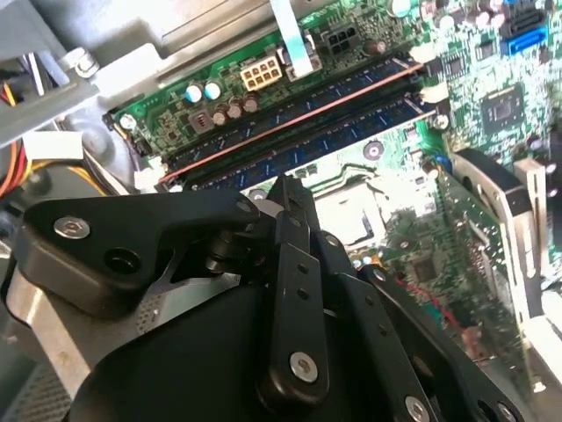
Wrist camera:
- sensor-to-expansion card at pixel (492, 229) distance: 15 cm
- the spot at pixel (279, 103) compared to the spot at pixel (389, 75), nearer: the spot at pixel (389, 75)
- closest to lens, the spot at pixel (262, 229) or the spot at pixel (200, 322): the spot at pixel (200, 322)
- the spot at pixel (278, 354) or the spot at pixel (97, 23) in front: the spot at pixel (278, 354)
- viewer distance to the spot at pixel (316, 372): 6 cm
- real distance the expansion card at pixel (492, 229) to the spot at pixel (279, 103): 12 cm
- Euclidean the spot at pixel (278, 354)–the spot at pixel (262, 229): 6 cm
